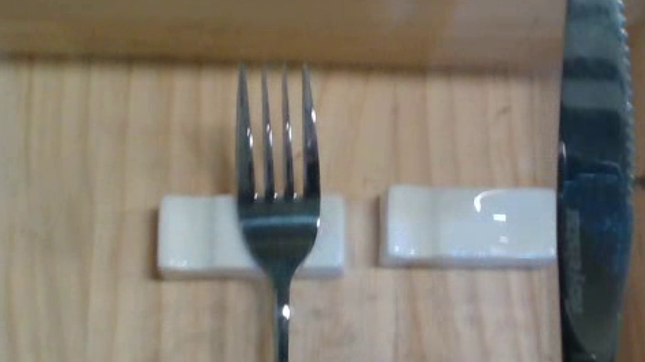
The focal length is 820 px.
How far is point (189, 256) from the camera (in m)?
0.334
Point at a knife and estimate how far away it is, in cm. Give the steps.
Position in the image: (595, 193)
Opposite edges: (558, 191), (632, 191)
Apparent size = 632 - 558 = 74 px
Physical size: about 1.5 cm
Depth = focal length * physical size / apparent size = 820 * 1.5 / 74 = 16.6 cm
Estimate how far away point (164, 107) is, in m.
0.361
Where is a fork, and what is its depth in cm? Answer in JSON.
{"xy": [278, 221], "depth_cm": 33.4}
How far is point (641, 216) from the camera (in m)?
0.343
